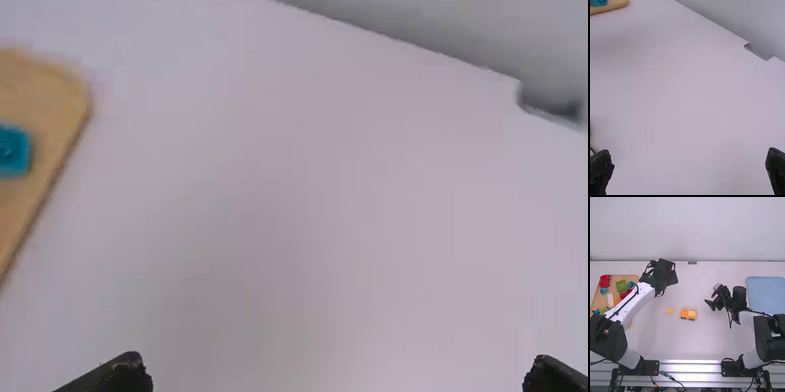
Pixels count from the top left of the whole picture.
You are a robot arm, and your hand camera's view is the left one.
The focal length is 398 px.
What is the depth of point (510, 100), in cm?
34.0
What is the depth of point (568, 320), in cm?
30.1
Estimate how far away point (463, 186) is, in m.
0.32
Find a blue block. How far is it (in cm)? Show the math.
Pixel: (11, 151)
Endpoints: (16, 127), (16, 176)
Span in the image = 176 − 127 = 49 px
True span ≈ 3.5 cm
Distance from the camera = focal length × true span / span in the image = 398 × 3.5 / 49 = 28.4 cm
